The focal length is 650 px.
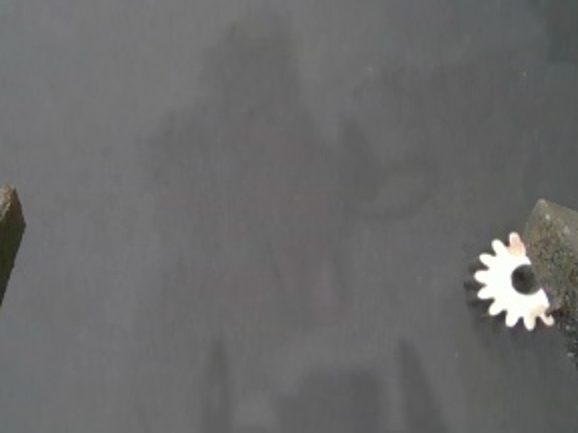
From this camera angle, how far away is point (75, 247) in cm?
39.6

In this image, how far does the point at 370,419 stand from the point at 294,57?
222 millimetres

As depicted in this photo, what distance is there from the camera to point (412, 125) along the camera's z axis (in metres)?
0.399

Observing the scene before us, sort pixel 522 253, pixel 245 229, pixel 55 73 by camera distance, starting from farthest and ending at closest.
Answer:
pixel 55 73
pixel 245 229
pixel 522 253

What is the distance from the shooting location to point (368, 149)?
0.398 meters

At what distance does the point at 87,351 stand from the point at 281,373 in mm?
118

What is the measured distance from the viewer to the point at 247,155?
0.401m

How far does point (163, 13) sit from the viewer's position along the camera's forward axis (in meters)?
0.424

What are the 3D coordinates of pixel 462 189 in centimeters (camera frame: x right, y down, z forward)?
(9.9, -1.5, 39.0)

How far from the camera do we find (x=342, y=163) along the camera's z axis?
0.397 m

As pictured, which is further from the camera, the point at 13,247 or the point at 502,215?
the point at 502,215

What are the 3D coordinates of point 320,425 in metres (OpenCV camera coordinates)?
(0.017, 0.119, 0.368)

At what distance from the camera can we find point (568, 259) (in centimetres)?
11.5

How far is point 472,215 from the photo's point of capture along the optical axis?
387 millimetres

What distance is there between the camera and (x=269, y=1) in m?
0.421

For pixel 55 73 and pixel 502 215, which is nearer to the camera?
pixel 502 215

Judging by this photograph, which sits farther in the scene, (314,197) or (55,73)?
(55,73)

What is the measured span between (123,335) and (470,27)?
28.1 centimetres

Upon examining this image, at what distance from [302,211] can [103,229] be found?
0.123m

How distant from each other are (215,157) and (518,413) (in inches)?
8.89

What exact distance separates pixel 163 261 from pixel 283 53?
151mm

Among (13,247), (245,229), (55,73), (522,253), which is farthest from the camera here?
(55,73)

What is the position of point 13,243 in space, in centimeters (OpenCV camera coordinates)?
(-4.9, 0.5, 11.2)
